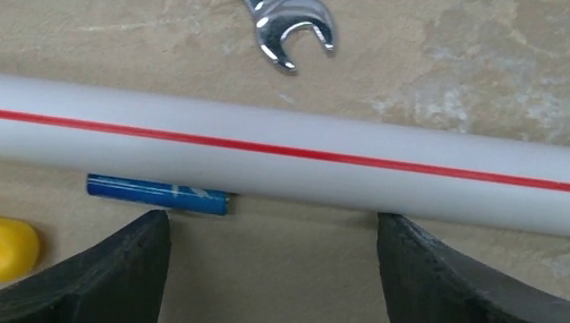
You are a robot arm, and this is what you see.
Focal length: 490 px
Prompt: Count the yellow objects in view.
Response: There is one yellow object, partly visible at the left edge.

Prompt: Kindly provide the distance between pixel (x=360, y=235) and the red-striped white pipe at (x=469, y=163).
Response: 0.041m

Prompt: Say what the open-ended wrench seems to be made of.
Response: It seems to be made of shiny metal.

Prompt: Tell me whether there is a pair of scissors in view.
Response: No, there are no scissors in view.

